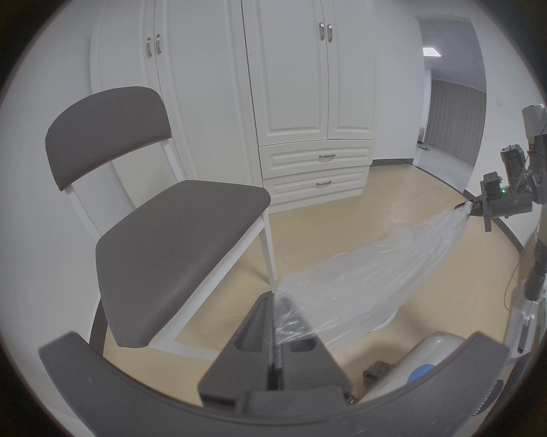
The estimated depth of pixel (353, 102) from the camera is 63.5 cm.
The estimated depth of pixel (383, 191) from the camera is 111.0 cm.
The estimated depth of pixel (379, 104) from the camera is 65.4 cm.
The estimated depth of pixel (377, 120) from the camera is 72.3 cm.
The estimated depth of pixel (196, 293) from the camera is 20.1 cm.
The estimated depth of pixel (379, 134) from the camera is 133.6 cm.
